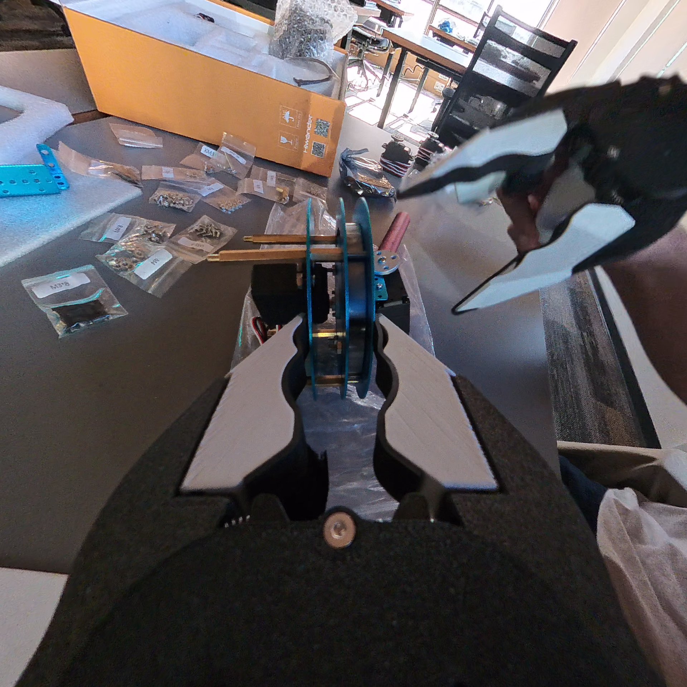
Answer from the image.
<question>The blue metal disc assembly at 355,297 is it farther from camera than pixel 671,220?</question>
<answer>no</answer>
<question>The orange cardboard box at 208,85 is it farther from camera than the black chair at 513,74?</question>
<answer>no</answer>
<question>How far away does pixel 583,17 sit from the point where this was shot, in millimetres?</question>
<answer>3750 millimetres</answer>
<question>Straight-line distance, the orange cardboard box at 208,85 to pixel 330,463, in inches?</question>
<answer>16.4 inches</answer>
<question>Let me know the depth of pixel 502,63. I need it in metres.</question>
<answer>1.561 metres</answer>
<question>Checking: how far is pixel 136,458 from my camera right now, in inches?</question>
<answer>6.3 inches</answer>
